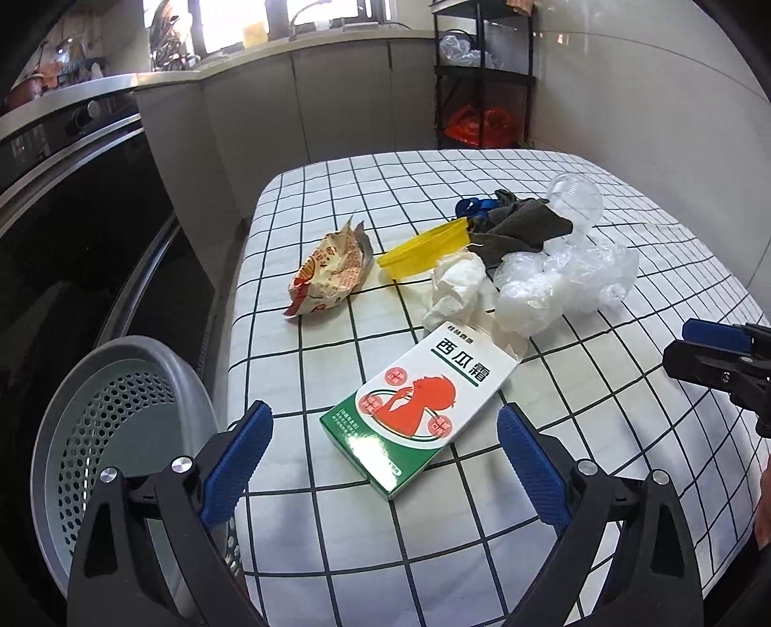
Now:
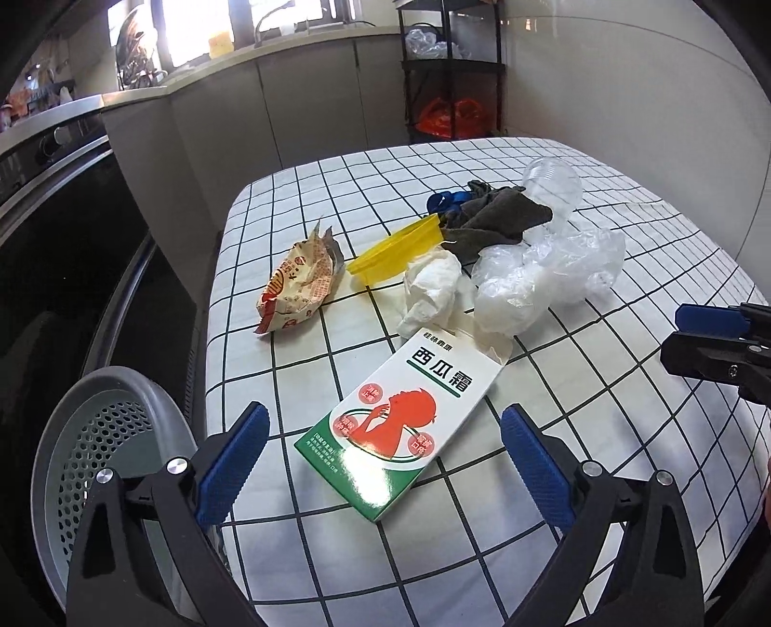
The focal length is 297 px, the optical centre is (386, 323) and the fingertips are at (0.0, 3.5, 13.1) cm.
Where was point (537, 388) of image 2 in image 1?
[547, 387]
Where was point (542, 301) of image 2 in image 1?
[558, 305]
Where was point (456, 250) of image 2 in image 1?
[482, 253]
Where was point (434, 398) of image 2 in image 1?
[455, 385]
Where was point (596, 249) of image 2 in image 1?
[611, 262]
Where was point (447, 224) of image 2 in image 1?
[474, 228]
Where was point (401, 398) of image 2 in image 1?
[424, 383]
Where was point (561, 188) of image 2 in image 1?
[583, 204]
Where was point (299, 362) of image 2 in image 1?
[326, 345]
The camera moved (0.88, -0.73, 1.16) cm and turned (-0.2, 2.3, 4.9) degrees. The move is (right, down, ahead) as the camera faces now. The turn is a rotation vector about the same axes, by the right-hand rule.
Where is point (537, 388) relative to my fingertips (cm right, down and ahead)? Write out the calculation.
Same point in image 1: (547, 387)
Lens distortion: significant, but it mostly cancels in the depth
Corrected for the turn = (547, 387) rotated by (0.2, -2.3, -4.9) degrees = (536, 371)
Disparity in y = 371 − 388 = -17 px
Pixels from centre = 371 − 323 = 48 px
Depth = (focal length × move down − pixels from centre × move ahead) / disparity = (297 × (-0.73) − 48 × 1.16) / (-17) = (-216.81 − 55.68) / (-17) = -272.49 / (-17) = 16.0 cm
Right of the camera ≈ 9.1 cm
Down from the camera ≈ 3.9 cm
Offset = (right, down, depth) − fingertips = (9.1, 3.9, 16.0) − (0.0, 3.5, 13.1) = (9.1, 0.4, 2.9) cm
Between the fingers? no
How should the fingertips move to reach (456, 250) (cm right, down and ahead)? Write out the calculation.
Same point in image 1: (482, 253)
Lens distortion: small
Corrected for the turn = (482, 253) rotated by (0.2, -2.3, -4.9) degrees = (463, 245)
Disparity in x = 463 − 456 = 7 px, too small to triangulate
Depth ≈ 21.0 cm
Right of the camera ≈ 5.2 cm
Down from the camera ≈ -5.4 cm
Offset = (right, down, depth) − fingertips = (5.2, -5.4, 21.0) − (0.0, 3.5, 13.1) = (5.2, -8.9, 7.9) cm
Between the fingers? no
